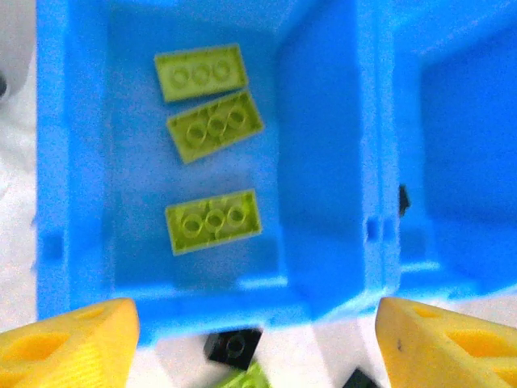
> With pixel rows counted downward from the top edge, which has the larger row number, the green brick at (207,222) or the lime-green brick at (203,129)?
the green brick
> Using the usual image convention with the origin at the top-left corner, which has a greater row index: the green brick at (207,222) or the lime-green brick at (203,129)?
the green brick
